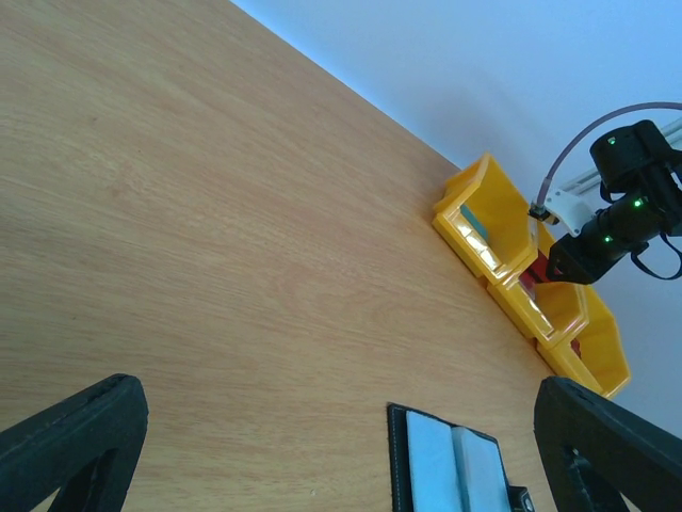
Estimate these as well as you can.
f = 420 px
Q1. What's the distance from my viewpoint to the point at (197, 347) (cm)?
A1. It's roughly 24.8 centimetres from the lens.

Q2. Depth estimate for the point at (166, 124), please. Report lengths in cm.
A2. Looks like 31.8 centimetres.

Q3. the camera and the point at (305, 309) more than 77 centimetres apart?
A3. No

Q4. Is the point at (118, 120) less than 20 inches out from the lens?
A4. Yes

